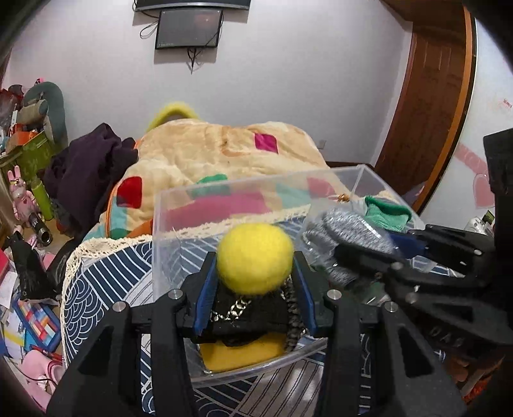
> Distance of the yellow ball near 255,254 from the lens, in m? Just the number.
0.104
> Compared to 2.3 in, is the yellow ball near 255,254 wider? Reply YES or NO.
NO
